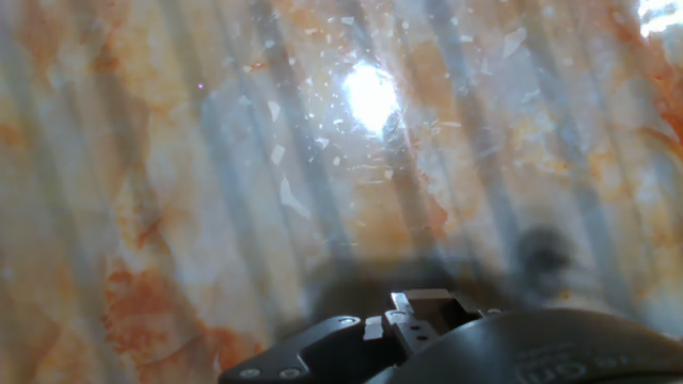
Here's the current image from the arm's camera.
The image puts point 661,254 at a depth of 261mm.
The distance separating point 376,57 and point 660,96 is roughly 154mm.
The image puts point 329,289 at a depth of 261mm.
